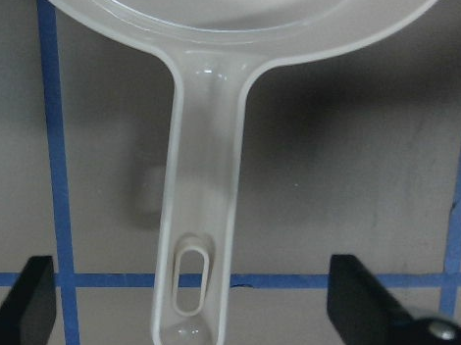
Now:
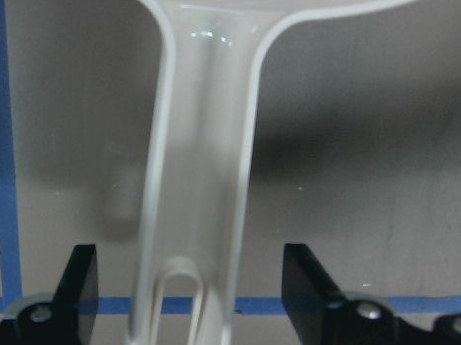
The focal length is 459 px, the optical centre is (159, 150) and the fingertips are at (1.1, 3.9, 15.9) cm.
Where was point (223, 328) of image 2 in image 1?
[222, 287]
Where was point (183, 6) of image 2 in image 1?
[188, 51]
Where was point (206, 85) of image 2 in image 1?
[208, 110]
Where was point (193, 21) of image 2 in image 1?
[196, 62]
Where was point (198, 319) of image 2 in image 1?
[206, 282]
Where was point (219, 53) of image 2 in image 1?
[217, 85]
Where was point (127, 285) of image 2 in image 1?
[154, 262]
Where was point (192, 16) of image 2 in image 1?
[195, 58]
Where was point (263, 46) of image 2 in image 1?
[248, 82]
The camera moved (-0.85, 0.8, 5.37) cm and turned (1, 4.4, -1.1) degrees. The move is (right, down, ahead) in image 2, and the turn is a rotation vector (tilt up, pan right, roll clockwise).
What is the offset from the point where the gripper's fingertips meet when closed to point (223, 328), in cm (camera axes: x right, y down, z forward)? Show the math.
Same point in image 1: (222, 287)
Lens distortion: small
With the camera's turn undone = (222, 287) rotated by (-1, -4.4, 1.1) degrees = (184, 296)
Shift in x = 184 − 223 = -39 px
Pixels from centre = 184 − 159 = 25 px
Depth = (focal length × move right − pixels from centre × move ahead) / shift = (459 × (-0.85) − 25 × 5.37) / (-39) = (-390.15 − 134.25) / (-39) = -524.4 / (-39) = 13.4 cm
Right of the camera = (x − centre x) × depth / focal length = (223 − 159) × 13.4 / 459 = 1.9 cm
Down from the camera = (y − centre y) × depth / focal length = (328 − 150) × 13.4 / 459 = 5.2 cm
Offset = (right, down, depth) − fingertips = (1.9, 5.2, 13.4) − (1.1, 3.9, 15.9) = (0.8, 1.3, -2.5) cm
If I closed now, would that point be between the fingertips? maybe
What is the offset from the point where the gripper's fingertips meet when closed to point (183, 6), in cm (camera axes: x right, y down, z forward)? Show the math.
Same point in image 1: (188, 51)
Lens distortion: small
With the camera's turn undone = (188, 51) rotated by (-1, -4.4, 1.1) degrees = (154, 60)
Shift in y = 60 − 6 = 54 px
Pixels from centre = 60 − 150 = -90 px
Depth = (focal length × move down − pixels from centre × move ahead) / shift = (459 × 0.8 − (-90) × 5.37) / 54 = (367.2 − (-483.3)) / 54 = 850.5 / 54 = 15.8 cm
Right of the camera = (x − centre x) × depth / focal length = (183 − 159) × 15.8 / 459 = 0.8 cm
Down from the camera = (y − centre y) × depth / focal length = (6 − 150) × 15.8 / 459 = -5.0 cm
Offset = (right, down, depth) − fingertips = (0.8, -5.0, 15.8) − (1.1, 3.9, 15.9) = (-0.3, -8.9, -0.1) cm
If I closed now, would that point be between the fingertips? no
